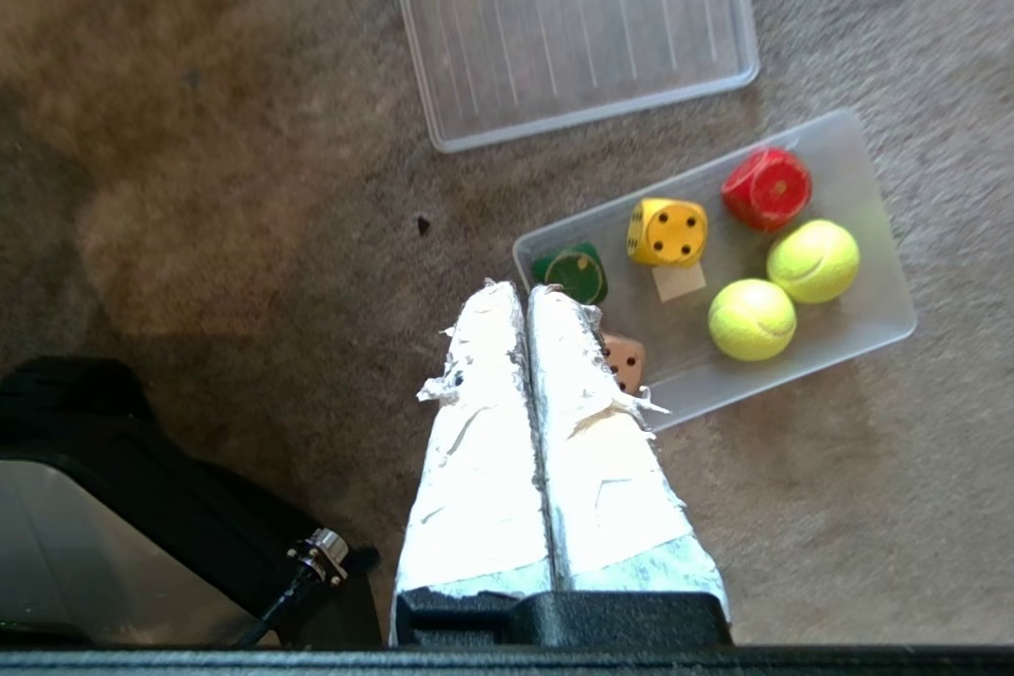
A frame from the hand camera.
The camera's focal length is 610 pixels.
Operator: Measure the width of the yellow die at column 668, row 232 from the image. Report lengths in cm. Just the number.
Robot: 5.9
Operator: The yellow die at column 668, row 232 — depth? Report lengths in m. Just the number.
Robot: 0.474
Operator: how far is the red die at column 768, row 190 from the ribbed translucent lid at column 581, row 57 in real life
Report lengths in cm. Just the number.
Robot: 18.6
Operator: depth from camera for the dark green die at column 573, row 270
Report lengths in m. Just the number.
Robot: 0.480
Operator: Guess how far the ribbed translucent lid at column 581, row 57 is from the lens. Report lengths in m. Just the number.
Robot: 0.506
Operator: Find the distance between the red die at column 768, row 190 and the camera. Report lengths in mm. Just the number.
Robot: 470
